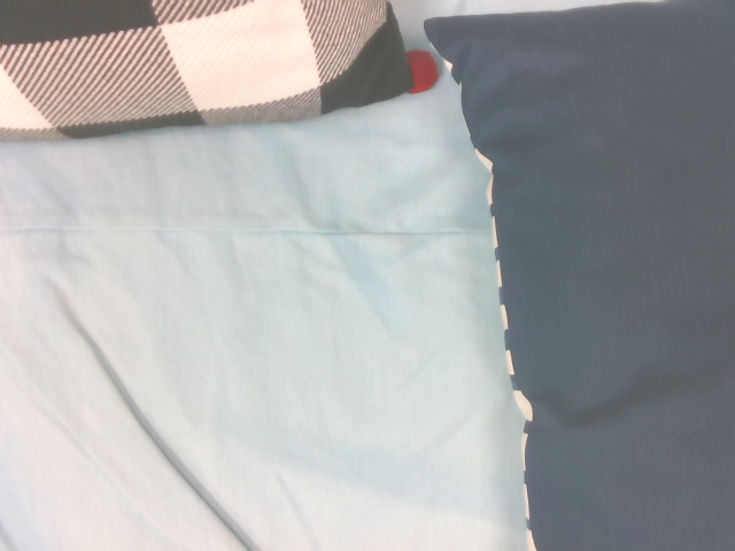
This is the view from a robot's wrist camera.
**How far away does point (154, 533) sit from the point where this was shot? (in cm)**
approx. 49 cm

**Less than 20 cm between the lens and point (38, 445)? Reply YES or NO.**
NO

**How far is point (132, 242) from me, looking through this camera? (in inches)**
approx. 20 in

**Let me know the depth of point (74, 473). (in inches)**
approx. 20 in

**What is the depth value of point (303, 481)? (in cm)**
approx. 49 cm

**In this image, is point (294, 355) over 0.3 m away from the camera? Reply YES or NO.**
YES

